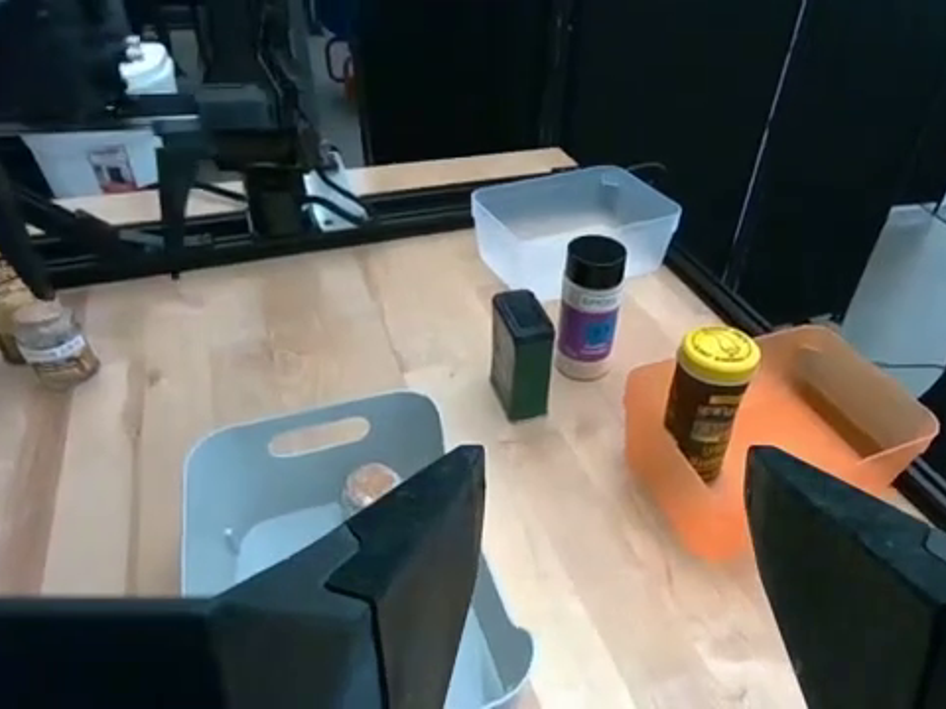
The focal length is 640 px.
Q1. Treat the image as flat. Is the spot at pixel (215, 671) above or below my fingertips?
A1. below

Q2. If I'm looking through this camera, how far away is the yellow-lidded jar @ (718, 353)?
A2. 389 millimeters

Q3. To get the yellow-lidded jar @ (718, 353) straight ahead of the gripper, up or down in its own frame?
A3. down

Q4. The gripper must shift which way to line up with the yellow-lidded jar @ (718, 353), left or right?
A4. right

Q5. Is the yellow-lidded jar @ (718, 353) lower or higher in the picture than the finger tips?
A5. higher

